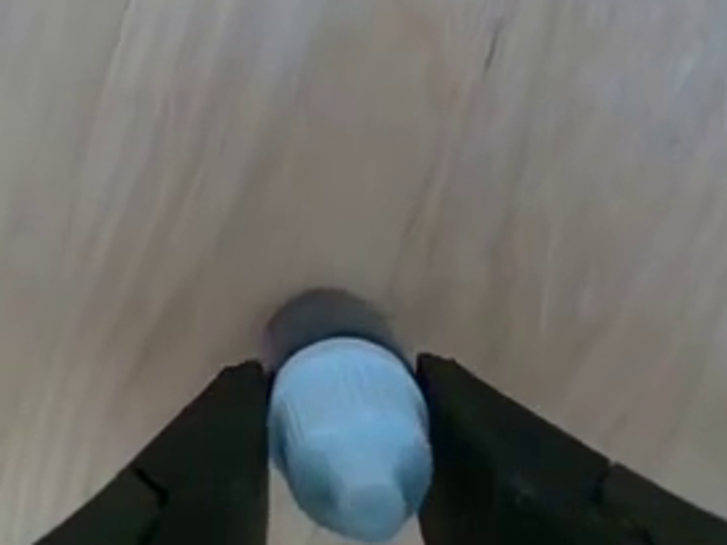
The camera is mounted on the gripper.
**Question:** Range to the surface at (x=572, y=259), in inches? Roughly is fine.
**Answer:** about 5in

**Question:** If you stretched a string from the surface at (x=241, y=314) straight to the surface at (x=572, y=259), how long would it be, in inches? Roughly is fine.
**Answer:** about 2in

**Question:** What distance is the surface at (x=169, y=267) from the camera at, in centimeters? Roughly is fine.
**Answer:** about 11cm

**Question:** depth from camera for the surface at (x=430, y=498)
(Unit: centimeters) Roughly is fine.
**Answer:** about 10cm

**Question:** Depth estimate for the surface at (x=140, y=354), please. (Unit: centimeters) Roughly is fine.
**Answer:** about 12cm

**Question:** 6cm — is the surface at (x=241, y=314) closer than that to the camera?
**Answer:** no

